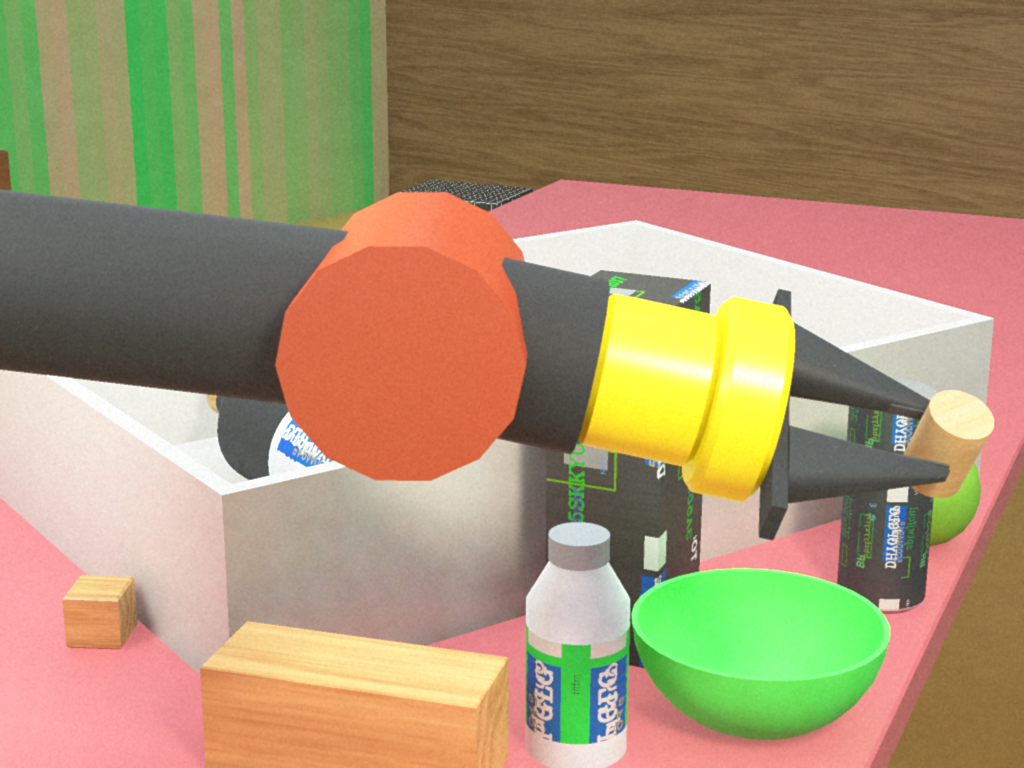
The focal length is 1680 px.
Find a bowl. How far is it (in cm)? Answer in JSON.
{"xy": [759, 644], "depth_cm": 93.1}
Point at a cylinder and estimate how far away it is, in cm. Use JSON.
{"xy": [951, 438], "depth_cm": 63.6}
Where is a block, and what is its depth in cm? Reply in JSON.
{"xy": [350, 703], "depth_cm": 79.8}
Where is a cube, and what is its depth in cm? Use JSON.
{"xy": [100, 612], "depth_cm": 95.0}
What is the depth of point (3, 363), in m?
0.637
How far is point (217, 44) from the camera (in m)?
4.782
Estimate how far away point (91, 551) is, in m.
1.042
